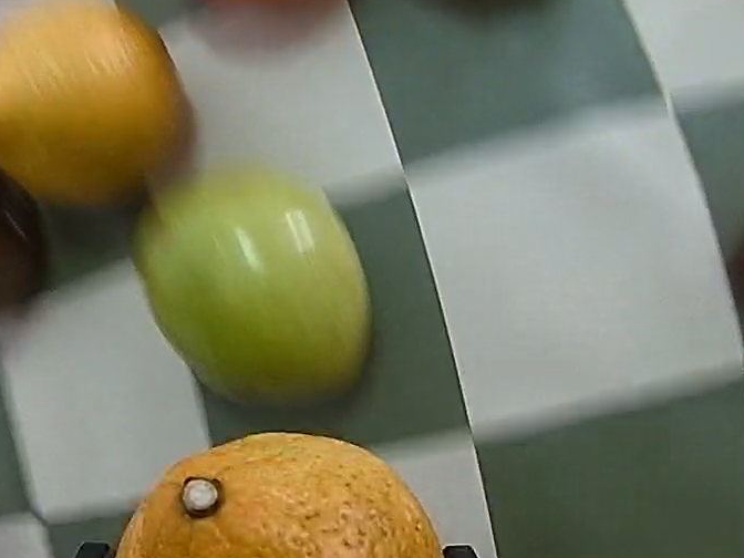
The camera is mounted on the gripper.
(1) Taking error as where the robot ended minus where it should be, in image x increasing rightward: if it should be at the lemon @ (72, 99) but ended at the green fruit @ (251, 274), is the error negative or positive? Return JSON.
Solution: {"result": "positive"}
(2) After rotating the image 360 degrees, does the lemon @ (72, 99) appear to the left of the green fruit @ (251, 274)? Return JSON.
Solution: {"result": "yes"}
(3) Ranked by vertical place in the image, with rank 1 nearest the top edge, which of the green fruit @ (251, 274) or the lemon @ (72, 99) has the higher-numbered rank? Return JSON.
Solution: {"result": "the green fruit"}
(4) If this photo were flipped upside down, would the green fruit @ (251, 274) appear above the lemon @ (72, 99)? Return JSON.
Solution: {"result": "yes"}
